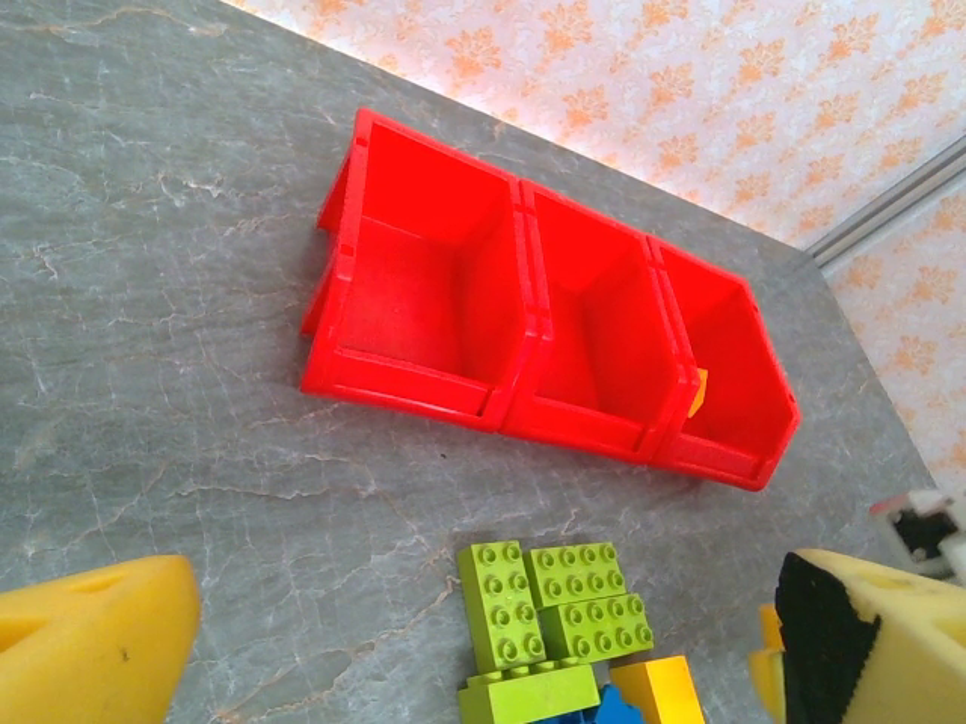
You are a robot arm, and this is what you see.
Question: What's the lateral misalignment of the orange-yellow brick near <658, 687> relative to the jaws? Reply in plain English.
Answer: It's 96 millimeters right.

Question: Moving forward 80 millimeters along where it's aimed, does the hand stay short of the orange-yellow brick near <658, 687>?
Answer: yep

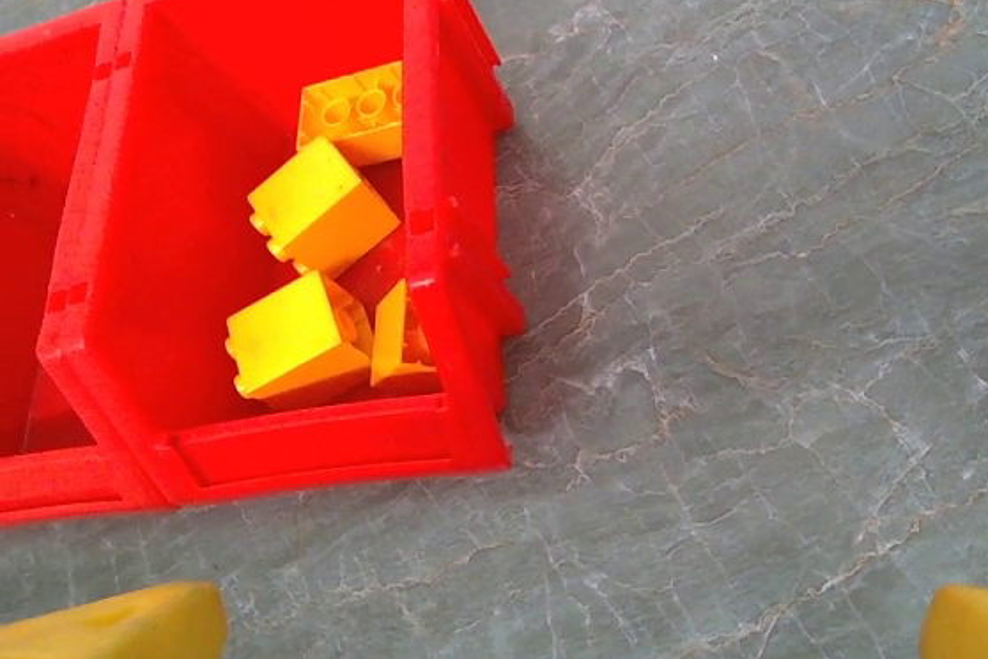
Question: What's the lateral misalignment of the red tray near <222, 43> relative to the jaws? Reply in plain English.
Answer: It's 133 millimeters left.

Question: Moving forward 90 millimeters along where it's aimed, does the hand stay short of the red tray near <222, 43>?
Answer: yep

